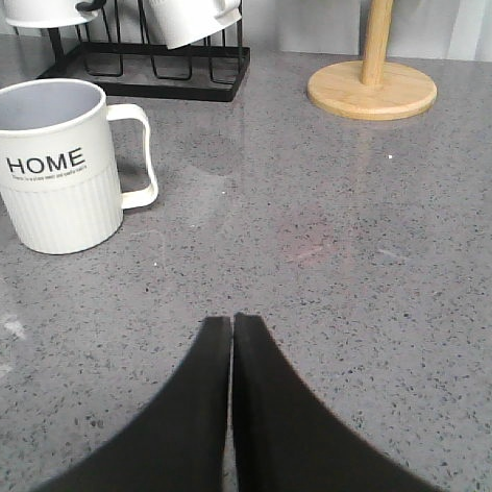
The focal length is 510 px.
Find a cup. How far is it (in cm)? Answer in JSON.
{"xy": [42, 131], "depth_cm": 30.3}
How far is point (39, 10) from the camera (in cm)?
51.9
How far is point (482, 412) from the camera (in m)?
0.256
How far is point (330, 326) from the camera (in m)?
0.301
